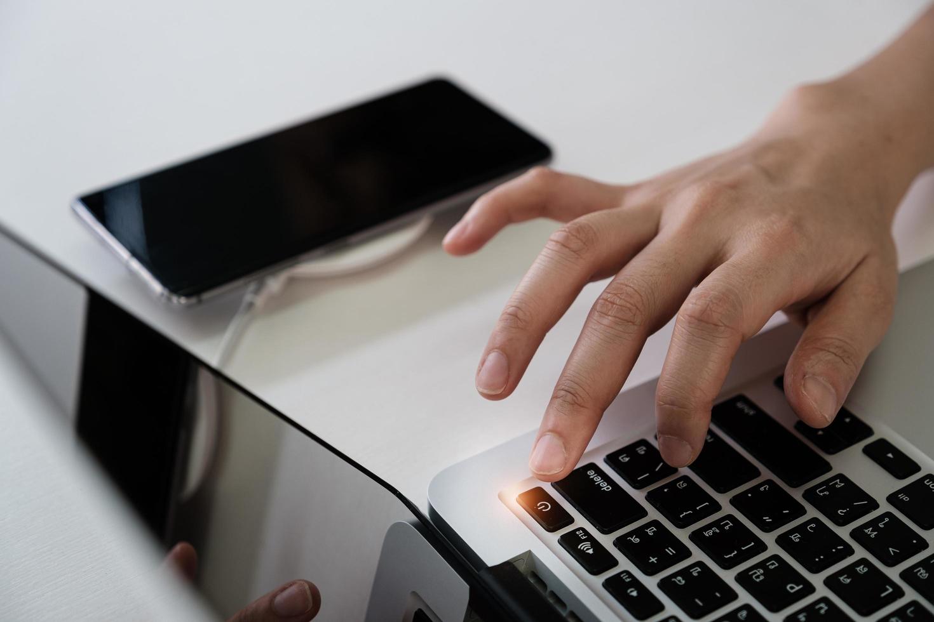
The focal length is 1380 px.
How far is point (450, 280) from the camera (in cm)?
44.2
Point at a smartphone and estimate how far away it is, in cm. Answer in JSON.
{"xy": [307, 190], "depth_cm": 44.1}
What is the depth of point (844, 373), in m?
0.369
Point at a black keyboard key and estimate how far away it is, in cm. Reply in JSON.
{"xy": [769, 441], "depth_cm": 35.6}
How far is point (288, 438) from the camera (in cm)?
33.6
